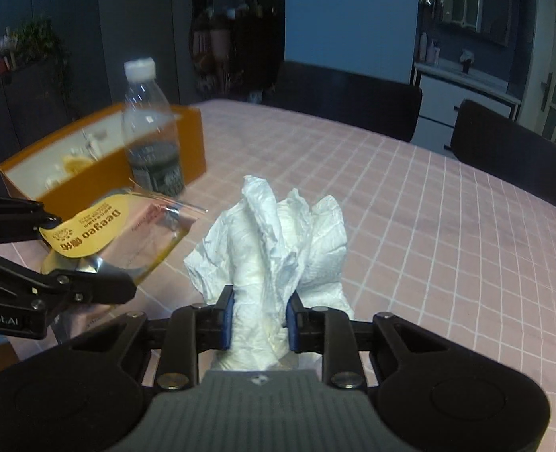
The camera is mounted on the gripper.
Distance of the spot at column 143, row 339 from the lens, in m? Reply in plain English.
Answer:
The distance from the camera to the spot at column 143, row 339 is 0.077 m.
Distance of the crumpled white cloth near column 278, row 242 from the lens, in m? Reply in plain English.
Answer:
The distance from the camera to the crumpled white cloth near column 278, row 242 is 0.133 m.
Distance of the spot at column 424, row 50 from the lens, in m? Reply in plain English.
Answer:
The distance from the camera to the spot at column 424, row 50 is 1.705 m.
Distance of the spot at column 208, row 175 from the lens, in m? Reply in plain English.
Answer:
The distance from the camera to the spot at column 208, row 175 is 0.505 m.
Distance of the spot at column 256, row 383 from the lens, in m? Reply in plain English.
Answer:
The distance from the camera to the spot at column 256, row 383 is 0.056 m.
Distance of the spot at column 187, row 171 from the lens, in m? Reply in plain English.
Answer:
The distance from the camera to the spot at column 187, row 171 is 0.468 m.
